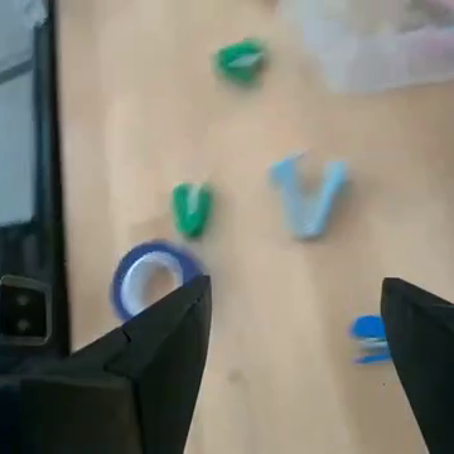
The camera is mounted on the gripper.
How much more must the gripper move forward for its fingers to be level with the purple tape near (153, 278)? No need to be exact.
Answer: Moving straight along its axis, the tool tip reaches the level of the purple tape near (153, 278) after 172 mm.
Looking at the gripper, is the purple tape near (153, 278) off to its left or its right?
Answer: Measured against the claw, the purple tape near (153, 278) lies left.
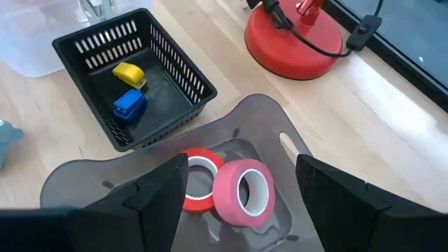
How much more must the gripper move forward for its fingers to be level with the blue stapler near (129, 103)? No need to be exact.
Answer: Moving straight along its axis, the tool tip reaches the level of the blue stapler near (129, 103) after 151 mm.
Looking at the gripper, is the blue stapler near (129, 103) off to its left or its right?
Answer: Measured against the claw, the blue stapler near (129, 103) lies left.
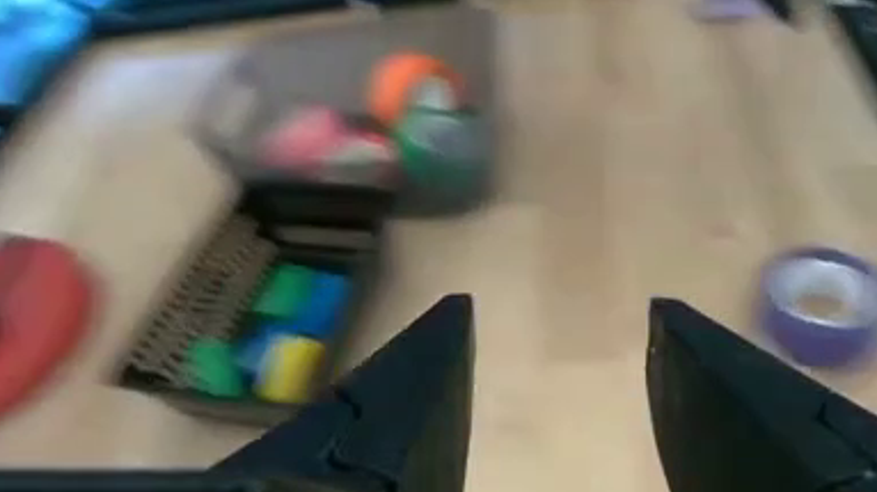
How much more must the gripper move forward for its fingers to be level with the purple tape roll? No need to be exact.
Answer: Moving straight along its axis, the tool tip reaches the level of the purple tape roll after 253 mm.
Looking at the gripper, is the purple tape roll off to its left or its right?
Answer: Measured against the claw, the purple tape roll lies right.
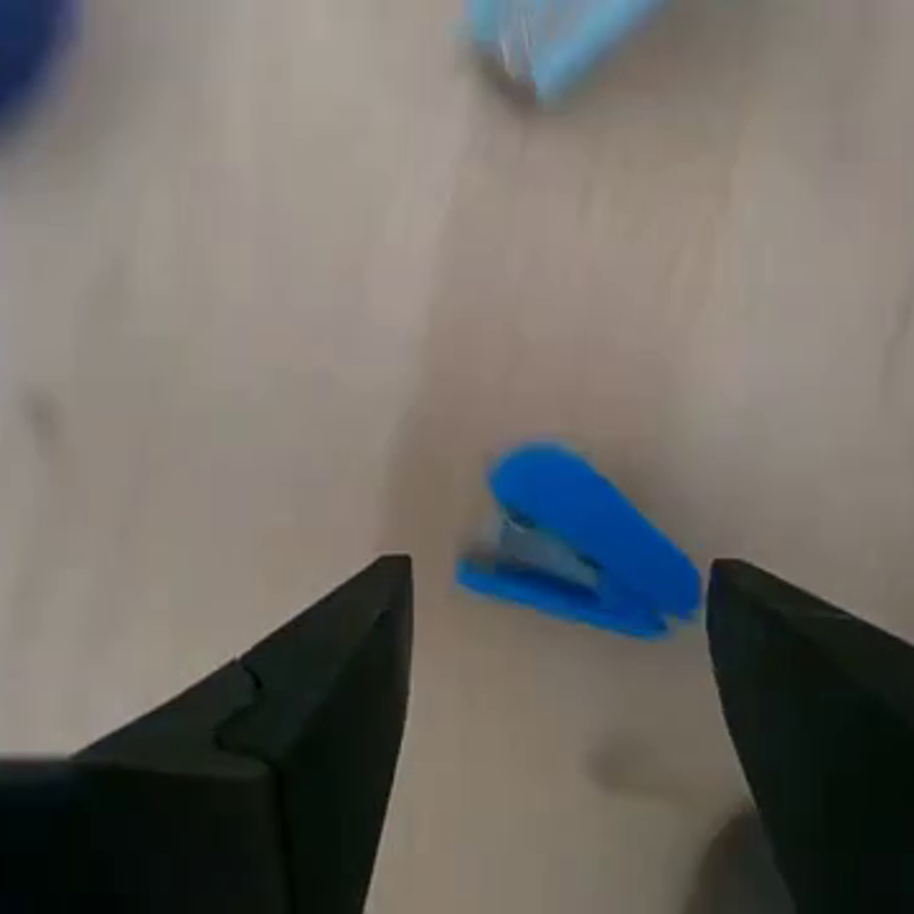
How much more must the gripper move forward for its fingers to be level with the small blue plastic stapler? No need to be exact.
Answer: Moving straight along its axis, the tool tip reaches the level of the small blue plastic stapler after 23 mm.
